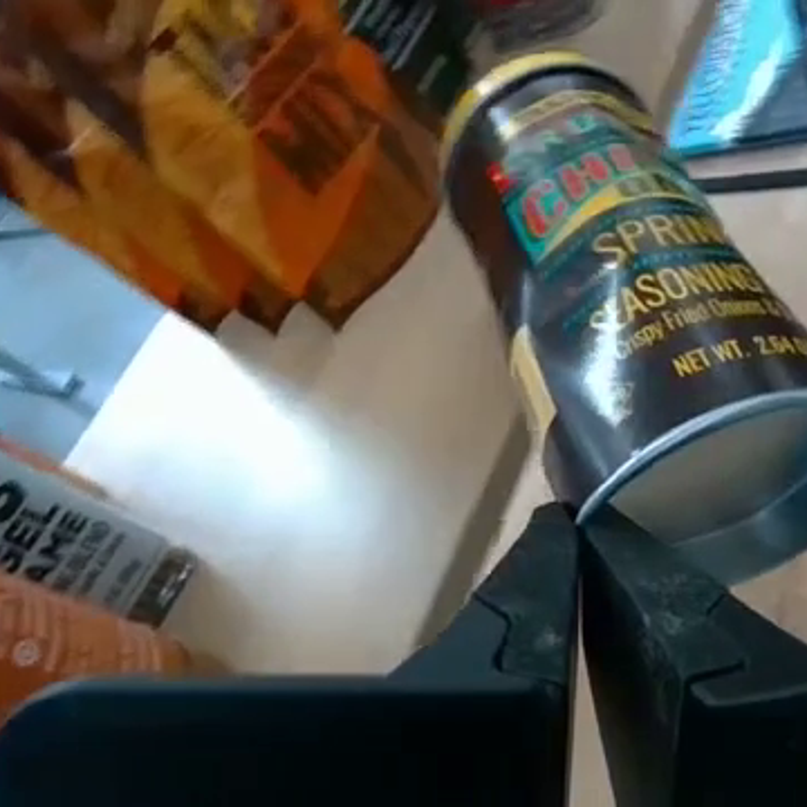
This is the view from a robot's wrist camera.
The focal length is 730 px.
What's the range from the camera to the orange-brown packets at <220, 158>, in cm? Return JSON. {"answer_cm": 18.7}
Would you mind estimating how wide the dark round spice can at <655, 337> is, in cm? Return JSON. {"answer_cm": 4.1}
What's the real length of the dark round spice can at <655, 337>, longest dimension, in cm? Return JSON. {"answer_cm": 10.8}
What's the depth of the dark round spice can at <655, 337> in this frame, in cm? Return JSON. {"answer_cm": 10.0}
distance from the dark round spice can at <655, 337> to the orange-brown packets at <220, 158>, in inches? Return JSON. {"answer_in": 5.5}
